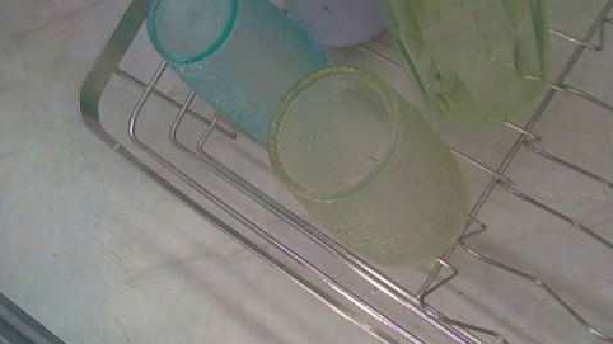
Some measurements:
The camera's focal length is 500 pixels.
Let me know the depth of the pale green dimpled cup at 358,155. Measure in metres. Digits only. 0.194
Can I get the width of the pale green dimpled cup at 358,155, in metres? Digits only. 0.061
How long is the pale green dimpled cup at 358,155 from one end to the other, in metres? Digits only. 0.099
